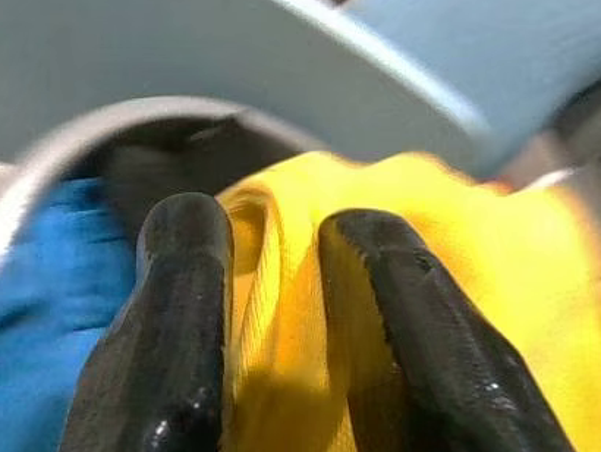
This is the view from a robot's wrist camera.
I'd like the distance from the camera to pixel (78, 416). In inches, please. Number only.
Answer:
2.3
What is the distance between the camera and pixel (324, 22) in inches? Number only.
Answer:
13.6
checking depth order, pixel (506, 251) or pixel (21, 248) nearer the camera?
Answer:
pixel (506, 251)
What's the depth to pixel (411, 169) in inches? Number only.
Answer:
5.9
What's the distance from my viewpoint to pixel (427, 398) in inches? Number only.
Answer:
2.5
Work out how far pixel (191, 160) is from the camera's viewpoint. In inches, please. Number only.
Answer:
12.1
